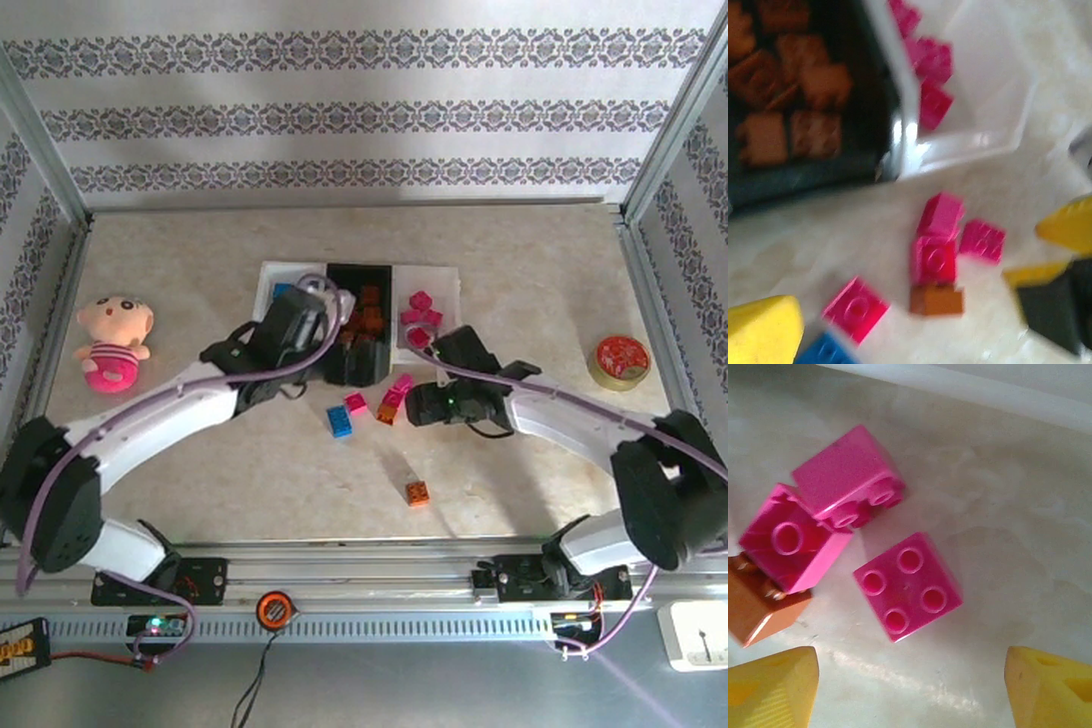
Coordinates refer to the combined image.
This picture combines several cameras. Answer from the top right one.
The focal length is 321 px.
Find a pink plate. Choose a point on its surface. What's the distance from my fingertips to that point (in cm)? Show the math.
Where the fingertips would meet: at (960, 314), depth ≈ 9.4 cm
Pink plate: at (856, 307), depth ≈ 20.7 cm
Ahead = object depth - fingertip depth = 20.7 - 9.4 = 11.3 cm
Right of the fingertips ≈ -6.7 cm
Down from the fingertips ≈ 3.7 cm
Straight-line distance = sqrt(ahead^2 + right^2 + down^2) = sqrt(11.3^2 + (-6.7)^2 + 3.7^2) = 13.6 cm
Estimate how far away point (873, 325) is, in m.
0.208
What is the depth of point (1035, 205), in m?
0.329
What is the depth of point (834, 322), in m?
0.199
